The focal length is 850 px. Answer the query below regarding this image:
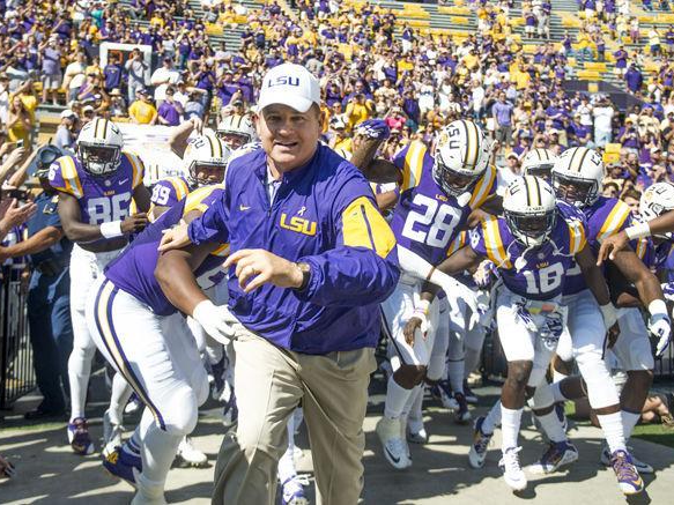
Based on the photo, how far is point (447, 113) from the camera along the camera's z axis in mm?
19217

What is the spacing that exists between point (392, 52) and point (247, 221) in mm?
23199

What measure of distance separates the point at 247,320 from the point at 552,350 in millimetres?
2886

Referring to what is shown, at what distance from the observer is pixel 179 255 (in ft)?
11.7

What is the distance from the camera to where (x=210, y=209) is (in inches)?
140

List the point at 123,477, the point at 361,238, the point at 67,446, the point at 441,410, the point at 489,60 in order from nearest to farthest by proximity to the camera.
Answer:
the point at 361,238 → the point at 123,477 → the point at 67,446 → the point at 441,410 → the point at 489,60

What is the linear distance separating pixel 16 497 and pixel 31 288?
2.39m

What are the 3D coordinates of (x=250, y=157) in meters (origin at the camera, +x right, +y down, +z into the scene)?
(-0.36, -0.39, 3.50)

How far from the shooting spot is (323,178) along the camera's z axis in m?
3.28

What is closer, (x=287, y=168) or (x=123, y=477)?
(x=287, y=168)

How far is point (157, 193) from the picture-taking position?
18.6 ft

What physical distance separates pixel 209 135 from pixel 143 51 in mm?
12801

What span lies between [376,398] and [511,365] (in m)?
2.19

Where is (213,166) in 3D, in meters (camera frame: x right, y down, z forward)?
(-0.87, -0.60, 5.95)

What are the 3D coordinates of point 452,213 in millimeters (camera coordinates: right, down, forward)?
(829, -282, 6062)

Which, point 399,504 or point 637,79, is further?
point 637,79

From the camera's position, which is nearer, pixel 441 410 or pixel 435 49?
pixel 441 410

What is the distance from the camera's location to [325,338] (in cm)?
335

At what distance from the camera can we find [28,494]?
196 inches

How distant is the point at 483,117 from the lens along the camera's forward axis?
70.1ft

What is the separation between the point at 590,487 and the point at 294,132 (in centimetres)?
346

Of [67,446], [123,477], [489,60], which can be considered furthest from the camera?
[489,60]

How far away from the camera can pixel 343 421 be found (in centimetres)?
343
